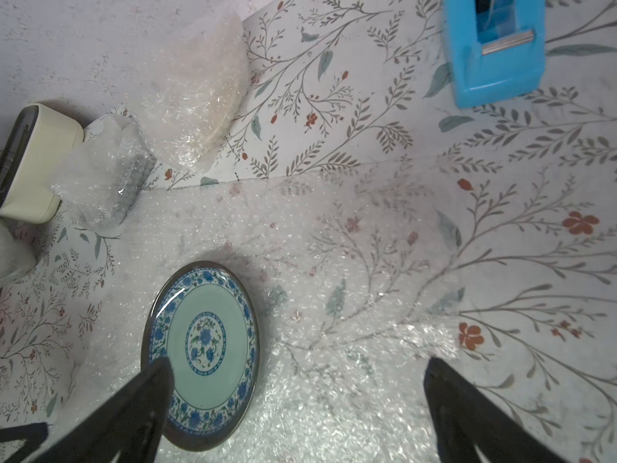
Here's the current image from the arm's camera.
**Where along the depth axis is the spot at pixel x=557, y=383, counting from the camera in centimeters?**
Around 15.1 centimeters

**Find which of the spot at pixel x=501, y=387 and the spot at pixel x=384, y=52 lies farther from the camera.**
The spot at pixel x=384, y=52

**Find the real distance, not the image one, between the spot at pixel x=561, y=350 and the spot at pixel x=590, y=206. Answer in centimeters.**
Around 8.1 centimeters

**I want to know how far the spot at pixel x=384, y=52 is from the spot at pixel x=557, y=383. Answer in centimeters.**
Around 26.1 centimeters

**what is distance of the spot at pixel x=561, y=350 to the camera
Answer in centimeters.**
Around 15.3 centimeters

